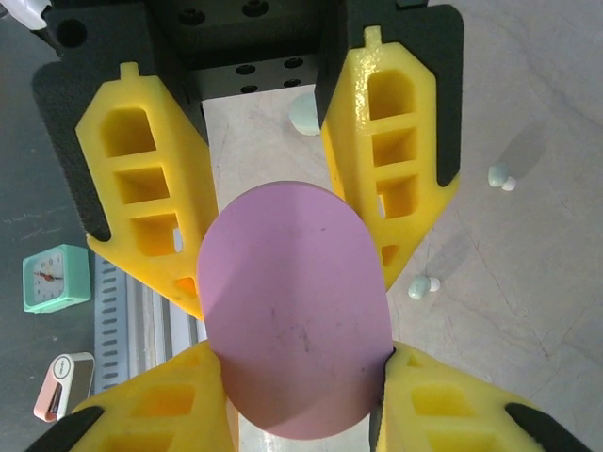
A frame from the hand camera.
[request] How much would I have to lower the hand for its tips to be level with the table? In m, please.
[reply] 0.246
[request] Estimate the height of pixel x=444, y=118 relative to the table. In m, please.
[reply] 0.262
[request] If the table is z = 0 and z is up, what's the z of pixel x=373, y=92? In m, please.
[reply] 0.265
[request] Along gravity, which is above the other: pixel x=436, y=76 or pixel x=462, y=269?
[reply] pixel x=436, y=76
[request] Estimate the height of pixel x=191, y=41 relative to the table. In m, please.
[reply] 0.268
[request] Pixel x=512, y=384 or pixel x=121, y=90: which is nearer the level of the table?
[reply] pixel x=512, y=384
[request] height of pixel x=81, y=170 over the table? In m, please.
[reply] 0.283
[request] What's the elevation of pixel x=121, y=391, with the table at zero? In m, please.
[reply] 0.279
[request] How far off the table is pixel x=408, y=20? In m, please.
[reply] 0.275
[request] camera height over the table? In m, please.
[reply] 0.342
